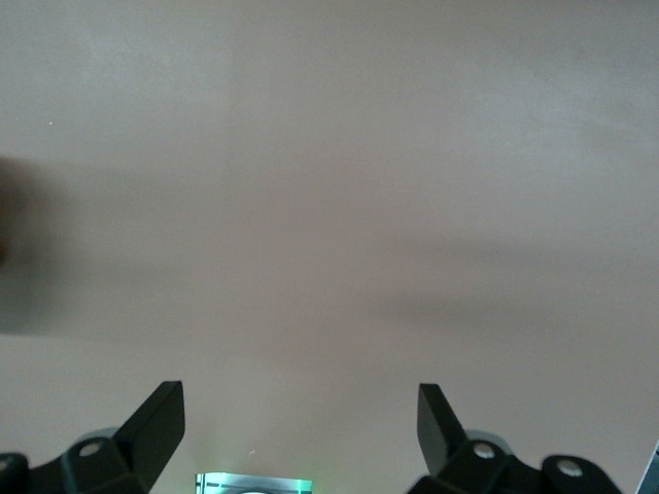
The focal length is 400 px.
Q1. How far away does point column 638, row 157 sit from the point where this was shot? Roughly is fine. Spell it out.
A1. Five hundred thirty-seven millimetres

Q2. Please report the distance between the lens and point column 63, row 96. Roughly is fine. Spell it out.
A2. Four hundred ninety-one millimetres

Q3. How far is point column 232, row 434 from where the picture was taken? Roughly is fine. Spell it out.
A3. Six hundred thirty-seven millimetres

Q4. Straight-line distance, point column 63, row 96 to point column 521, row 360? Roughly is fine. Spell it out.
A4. Seven hundred thirty-nine millimetres

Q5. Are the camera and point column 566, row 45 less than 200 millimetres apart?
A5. No

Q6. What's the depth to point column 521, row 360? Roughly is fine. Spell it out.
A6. Six hundred eighteen millimetres

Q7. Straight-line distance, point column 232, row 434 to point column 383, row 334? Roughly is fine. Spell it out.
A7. Two hundred ninety-five millimetres

